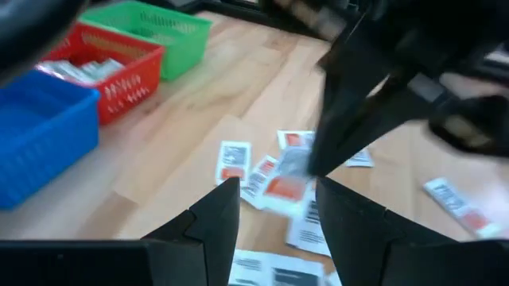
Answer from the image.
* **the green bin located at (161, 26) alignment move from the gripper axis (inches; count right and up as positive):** -6.4, 3.7
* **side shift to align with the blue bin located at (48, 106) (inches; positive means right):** -8.6
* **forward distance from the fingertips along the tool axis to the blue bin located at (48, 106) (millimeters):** 157
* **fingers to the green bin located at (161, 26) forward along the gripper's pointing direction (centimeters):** 35.4
